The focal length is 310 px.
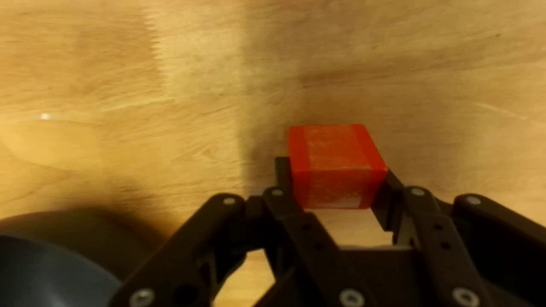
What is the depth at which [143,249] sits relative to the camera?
196mm

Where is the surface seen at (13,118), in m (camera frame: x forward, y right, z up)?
(0.213, -0.177, 0.025)

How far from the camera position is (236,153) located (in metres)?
0.20

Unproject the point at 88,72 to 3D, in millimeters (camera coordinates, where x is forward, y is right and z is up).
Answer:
(198, -117, 52)

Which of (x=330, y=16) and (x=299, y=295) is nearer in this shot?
(x=299, y=295)

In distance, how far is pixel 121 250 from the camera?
0.18 meters

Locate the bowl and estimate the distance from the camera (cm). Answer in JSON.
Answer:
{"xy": [50, 273], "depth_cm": 24.5}

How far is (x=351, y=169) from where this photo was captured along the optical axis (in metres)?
0.14

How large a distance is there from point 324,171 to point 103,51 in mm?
156

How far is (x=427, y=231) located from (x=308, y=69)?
11.5 cm

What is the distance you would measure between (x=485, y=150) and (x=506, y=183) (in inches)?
0.97

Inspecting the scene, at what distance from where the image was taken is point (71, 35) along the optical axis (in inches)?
7.56

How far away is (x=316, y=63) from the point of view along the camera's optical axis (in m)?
0.18

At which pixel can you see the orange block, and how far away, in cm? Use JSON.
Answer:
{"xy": [337, 147], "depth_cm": 14.8}

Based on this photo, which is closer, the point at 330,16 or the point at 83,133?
the point at 330,16

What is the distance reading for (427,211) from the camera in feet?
0.37

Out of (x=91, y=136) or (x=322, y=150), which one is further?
(x=91, y=136)

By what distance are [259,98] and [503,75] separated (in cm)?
13.4

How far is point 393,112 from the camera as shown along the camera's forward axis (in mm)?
181
